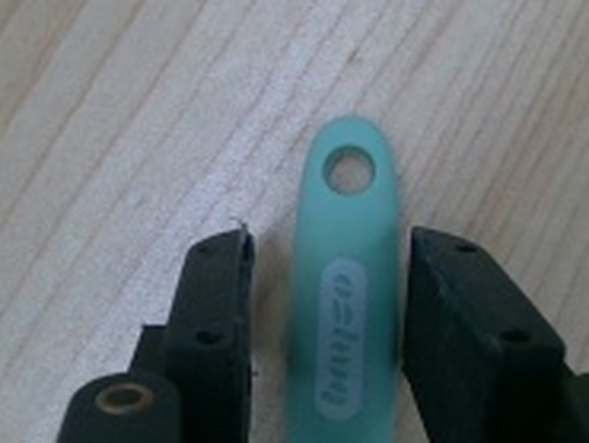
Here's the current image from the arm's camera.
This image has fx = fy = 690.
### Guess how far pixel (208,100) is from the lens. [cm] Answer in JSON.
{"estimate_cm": 11.8}

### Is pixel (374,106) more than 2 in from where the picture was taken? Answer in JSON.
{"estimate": true}

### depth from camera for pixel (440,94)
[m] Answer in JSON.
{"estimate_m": 0.116}

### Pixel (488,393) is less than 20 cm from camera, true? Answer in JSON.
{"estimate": true}

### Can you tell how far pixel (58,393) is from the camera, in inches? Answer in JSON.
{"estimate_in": 4.7}

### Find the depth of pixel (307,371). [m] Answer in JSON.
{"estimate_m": 0.094}

